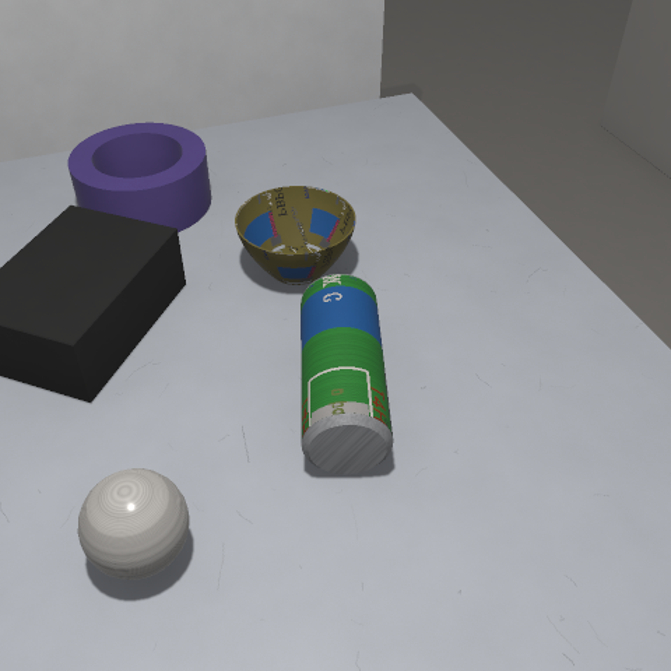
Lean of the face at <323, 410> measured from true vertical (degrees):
59
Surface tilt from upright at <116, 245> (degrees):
90
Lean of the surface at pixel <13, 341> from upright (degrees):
0
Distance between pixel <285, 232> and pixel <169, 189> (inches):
4
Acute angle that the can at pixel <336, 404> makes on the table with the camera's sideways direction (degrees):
88
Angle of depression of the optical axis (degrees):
43
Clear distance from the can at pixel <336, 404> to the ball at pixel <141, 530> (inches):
3
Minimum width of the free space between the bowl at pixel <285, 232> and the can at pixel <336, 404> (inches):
1
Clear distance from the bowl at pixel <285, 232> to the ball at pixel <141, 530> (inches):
8
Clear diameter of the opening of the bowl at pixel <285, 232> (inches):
3
